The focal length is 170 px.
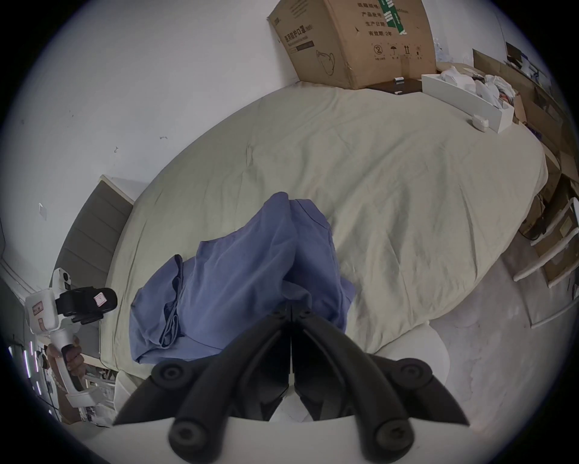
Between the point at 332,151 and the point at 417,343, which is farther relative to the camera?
the point at 332,151

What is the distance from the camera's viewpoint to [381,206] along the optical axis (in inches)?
7.61

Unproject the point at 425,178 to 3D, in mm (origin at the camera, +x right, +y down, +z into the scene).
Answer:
(194, -77, 185)

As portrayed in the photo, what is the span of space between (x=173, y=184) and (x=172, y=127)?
568 mm

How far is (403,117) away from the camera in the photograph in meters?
0.268

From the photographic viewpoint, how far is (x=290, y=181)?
278mm

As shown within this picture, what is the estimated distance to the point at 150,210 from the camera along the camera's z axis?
56.7 centimetres

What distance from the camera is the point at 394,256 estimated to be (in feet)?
0.523

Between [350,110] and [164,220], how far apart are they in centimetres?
60.4

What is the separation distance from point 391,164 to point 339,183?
0.303ft

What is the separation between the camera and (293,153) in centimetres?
32.1

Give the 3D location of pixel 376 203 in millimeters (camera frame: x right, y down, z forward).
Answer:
(110, -36, 198)

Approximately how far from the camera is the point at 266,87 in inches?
31.20

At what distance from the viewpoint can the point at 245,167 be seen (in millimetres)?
365

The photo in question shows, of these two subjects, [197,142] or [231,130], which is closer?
[231,130]

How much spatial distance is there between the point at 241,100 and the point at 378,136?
950 millimetres

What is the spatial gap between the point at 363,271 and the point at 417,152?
0.221 m

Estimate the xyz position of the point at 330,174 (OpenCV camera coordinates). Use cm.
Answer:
(6.4, -9.0, 25.3)

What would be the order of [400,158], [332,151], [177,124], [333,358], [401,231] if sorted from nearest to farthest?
[333,358] < [401,231] < [400,158] < [332,151] < [177,124]

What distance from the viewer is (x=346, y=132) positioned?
0.299 meters

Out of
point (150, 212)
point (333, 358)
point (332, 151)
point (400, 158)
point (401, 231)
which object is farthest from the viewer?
point (150, 212)

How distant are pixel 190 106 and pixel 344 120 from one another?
96.1 centimetres

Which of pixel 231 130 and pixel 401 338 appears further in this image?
pixel 231 130
